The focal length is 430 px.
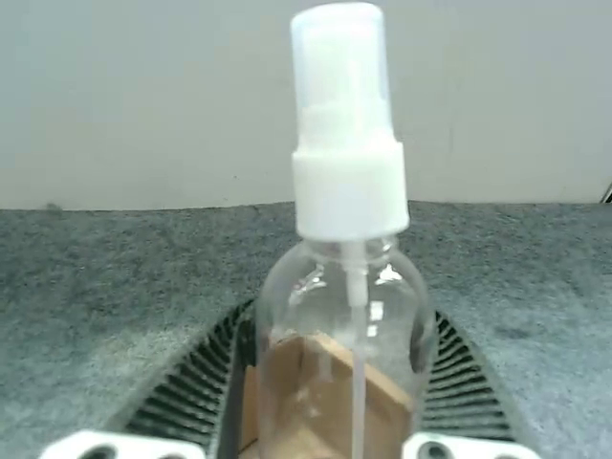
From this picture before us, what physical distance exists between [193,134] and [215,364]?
0.204 m

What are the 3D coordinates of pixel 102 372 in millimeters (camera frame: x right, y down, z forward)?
(-86, 57, 173)

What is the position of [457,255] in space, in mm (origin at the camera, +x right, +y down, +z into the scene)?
(84, 16, 260)

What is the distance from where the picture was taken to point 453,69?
0.281 metres

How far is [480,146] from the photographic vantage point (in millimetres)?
320

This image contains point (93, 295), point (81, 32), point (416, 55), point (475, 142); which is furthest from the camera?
point (475, 142)

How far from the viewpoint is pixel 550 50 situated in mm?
286

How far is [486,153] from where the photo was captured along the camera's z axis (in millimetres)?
324

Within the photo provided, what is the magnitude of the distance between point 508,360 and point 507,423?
13.1 centimetres

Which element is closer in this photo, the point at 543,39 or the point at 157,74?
the point at 157,74

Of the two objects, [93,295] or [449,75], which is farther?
[449,75]

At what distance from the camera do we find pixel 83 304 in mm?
200

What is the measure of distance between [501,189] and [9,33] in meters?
0.339

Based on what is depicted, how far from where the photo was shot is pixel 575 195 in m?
0.360

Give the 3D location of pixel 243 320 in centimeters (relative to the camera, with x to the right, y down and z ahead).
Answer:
(-1.9, 2.4, 11.3)

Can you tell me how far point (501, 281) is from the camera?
245 millimetres

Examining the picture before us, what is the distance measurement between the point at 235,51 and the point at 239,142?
2.20 inches

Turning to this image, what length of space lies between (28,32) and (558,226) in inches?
13.41

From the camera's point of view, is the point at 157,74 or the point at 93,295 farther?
the point at 157,74

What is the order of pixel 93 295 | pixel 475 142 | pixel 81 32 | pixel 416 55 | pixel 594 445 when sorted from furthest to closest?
pixel 475 142
pixel 416 55
pixel 81 32
pixel 93 295
pixel 594 445

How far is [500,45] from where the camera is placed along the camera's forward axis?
27.7 centimetres

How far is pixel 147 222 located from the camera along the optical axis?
0.253 metres

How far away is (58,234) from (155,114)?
0.288 ft
